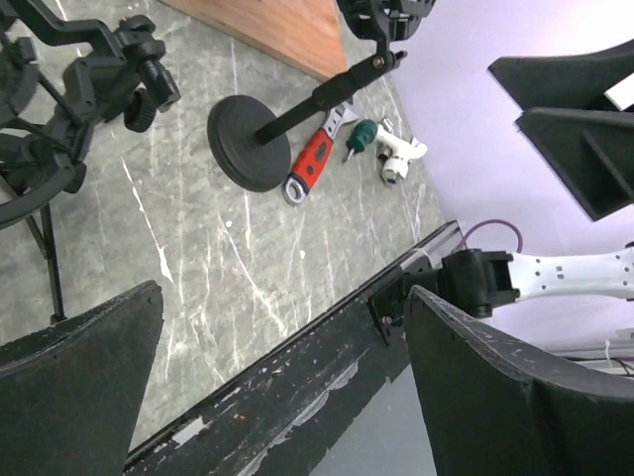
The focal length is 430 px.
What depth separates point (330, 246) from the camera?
0.543m

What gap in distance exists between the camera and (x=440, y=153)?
843 mm

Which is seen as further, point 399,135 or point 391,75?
point 391,75

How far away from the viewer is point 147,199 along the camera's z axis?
1.200 ft

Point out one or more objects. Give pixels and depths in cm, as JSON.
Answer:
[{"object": "red wrench", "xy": [308, 163], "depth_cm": 52.8}]

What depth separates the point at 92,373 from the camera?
0.317ft

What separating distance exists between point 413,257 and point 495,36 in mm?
404

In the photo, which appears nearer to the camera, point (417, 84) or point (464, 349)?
point (464, 349)

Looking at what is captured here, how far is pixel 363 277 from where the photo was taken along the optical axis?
22.90 inches

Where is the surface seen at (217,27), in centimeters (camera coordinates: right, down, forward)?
(-11.4, -23.9, 48.1)

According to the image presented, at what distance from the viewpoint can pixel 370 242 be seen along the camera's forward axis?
0.616 metres

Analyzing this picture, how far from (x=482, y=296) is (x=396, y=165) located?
245 millimetres

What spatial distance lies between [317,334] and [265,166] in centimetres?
19.6

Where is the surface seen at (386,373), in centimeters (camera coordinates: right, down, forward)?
(9.0, 17.6, 56.0)

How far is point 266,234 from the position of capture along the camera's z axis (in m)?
0.465

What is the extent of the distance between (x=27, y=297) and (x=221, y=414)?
183 millimetres

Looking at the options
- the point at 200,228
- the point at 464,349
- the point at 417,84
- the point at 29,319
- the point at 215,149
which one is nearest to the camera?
the point at 464,349

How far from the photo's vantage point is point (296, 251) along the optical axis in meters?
0.494
